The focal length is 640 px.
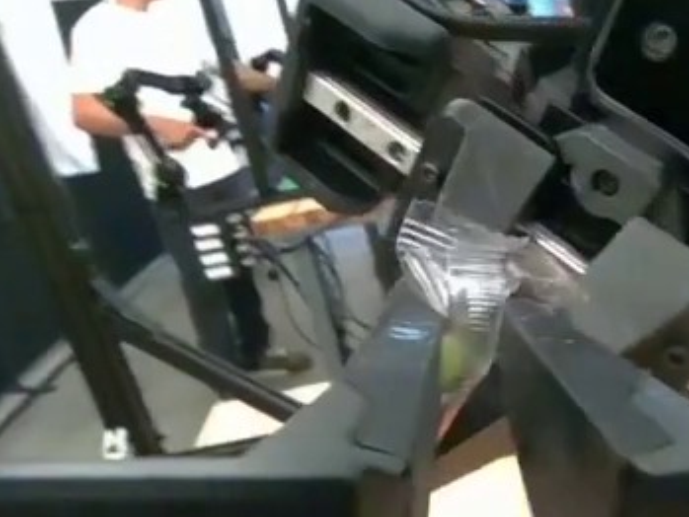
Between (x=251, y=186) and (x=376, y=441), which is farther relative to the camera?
(x=251, y=186)

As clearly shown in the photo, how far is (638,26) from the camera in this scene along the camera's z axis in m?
0.130

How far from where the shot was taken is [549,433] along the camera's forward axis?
80 mm

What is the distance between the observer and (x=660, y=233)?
0.120m

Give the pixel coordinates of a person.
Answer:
(151,48)

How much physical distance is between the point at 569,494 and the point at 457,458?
59mm

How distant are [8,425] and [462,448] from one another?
3.082 meters

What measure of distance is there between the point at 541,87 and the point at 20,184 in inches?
20.34

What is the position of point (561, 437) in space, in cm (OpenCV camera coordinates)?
(2.6, 2.2, 7.6)

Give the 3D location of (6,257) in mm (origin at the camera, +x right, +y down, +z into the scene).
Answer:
(-1529, -12, 3141)

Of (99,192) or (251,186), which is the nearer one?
(251,186)

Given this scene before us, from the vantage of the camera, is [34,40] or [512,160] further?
[34,40]

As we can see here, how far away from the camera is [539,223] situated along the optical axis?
147mm

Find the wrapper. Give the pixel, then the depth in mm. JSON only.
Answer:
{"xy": [462, 265], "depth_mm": 126}

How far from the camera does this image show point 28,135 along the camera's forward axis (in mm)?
557

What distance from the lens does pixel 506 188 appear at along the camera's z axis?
14.0 cm

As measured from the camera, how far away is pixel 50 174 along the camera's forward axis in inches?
22.65

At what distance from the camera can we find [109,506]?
1.41 inches

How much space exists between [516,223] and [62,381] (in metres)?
3.231
